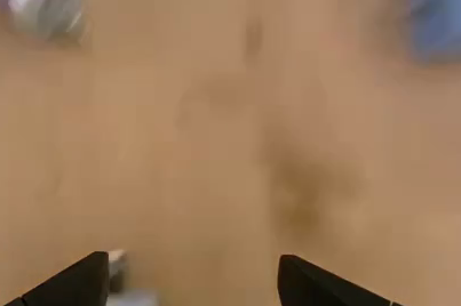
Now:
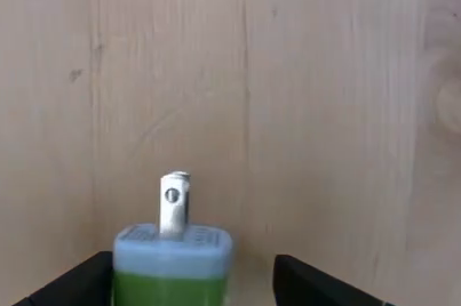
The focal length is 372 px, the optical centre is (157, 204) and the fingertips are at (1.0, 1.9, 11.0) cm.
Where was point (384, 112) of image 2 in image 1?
[247, 204]
